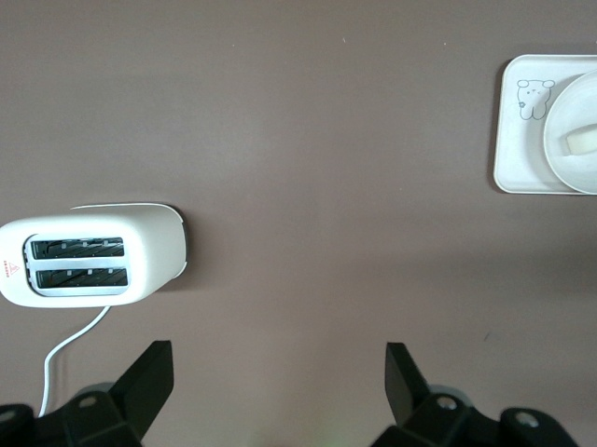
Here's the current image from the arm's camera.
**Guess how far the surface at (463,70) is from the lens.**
The surface at (463,70) sits about 23.1in away.

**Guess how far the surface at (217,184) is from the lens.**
The surface at (217,184) sits about 24.5in away.

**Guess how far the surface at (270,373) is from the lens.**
The surface at (270,373) sits about 26.5in away.

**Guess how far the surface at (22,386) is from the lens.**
The surface at (22,386) sits about 27.1in away.

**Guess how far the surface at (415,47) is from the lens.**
The surface at (415,47) sits about 23.0in away.

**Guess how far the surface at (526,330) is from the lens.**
The surface at (526,330) sits about 25.5in away.

